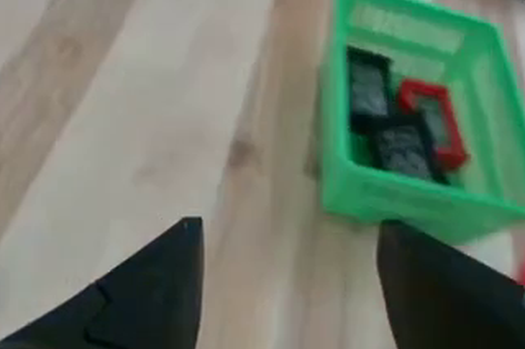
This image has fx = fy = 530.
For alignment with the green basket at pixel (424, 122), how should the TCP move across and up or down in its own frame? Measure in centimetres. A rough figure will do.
10 centimeters right; 4 centimeters down
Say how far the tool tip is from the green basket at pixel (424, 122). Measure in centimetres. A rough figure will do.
about 23 centimeters
